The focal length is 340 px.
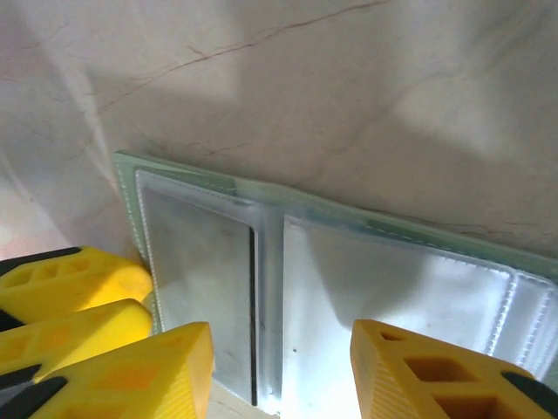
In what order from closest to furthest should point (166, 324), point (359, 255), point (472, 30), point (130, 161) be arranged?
point (472, 30)
point (359, 255)
point (130, 161)
point (166, 324)

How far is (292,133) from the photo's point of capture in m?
0.10

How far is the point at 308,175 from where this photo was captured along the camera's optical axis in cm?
9.9

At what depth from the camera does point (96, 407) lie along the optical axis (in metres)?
0.06

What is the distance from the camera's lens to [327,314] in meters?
0.10

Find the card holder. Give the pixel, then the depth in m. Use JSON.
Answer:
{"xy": [349, 219], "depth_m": 0.087}

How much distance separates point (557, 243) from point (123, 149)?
0.14m

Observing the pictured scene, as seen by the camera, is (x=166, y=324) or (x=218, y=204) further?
(x=166, y=324)

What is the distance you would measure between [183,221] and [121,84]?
0.06 meters

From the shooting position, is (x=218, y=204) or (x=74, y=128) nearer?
(x=218, y=204)

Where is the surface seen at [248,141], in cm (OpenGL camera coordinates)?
(-0.8, 2.1, -10.6)

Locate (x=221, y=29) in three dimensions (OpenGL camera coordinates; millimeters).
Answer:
(-15, 51, -97)

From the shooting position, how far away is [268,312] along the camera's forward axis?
114 mm

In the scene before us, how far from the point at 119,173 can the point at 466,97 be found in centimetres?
13.1

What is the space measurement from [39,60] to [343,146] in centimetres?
14.6

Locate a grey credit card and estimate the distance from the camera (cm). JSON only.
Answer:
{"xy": [196, 289], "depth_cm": 13.2}

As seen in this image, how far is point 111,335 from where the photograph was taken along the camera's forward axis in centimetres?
12.4

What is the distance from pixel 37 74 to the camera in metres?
0.16

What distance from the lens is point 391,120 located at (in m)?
0.08
